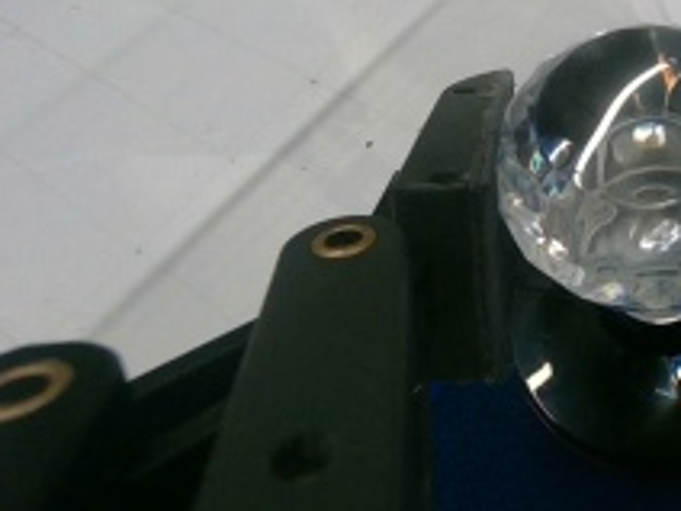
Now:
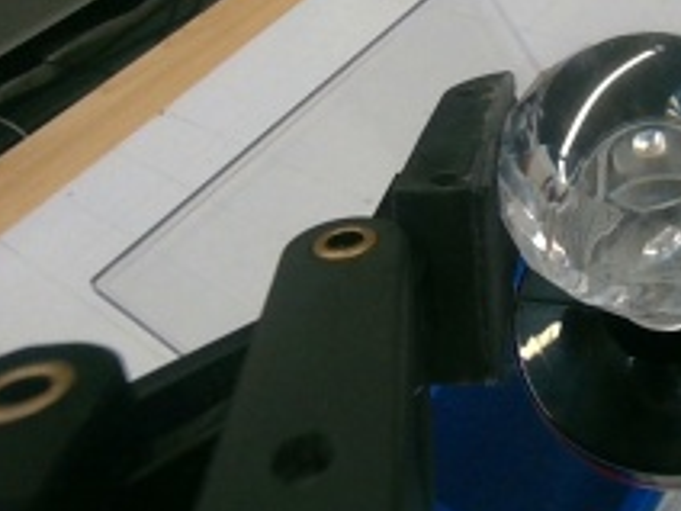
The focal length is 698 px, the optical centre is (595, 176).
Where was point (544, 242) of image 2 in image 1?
moved
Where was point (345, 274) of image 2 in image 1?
on the gripper
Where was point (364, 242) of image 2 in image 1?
on the gripper
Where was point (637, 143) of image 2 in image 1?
moved
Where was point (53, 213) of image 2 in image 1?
out of view
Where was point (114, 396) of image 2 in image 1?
on the gripper
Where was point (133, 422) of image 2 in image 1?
on the gripper
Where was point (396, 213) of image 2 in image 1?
on the gripper
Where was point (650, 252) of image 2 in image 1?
moved
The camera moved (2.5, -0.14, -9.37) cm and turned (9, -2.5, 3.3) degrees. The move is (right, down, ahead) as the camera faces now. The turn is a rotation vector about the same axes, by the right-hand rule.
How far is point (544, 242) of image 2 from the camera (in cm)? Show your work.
Match in image 1: it moved, so can't triangulate
Depth ~ 8.4 cm
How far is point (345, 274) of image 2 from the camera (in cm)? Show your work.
Match in image 1: it moves with the camera, so can't triangulate
Depth ~ 7.1 cm
